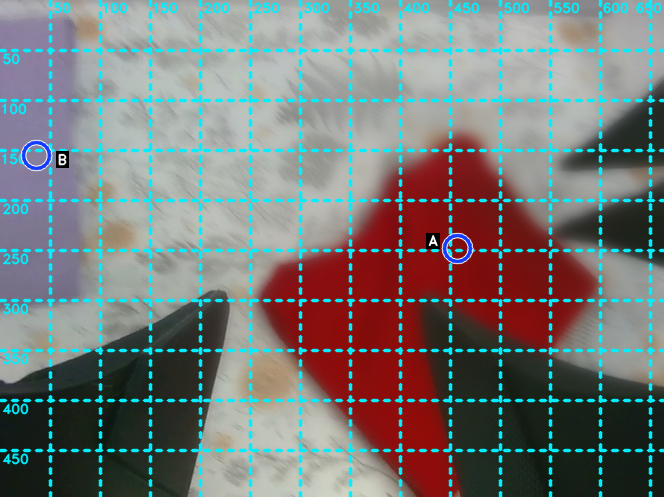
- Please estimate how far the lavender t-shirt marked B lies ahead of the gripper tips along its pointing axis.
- Approximately 16.0 cm
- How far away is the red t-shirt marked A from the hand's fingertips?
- Approximately 24.7 cm
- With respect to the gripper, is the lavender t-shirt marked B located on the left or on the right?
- Left
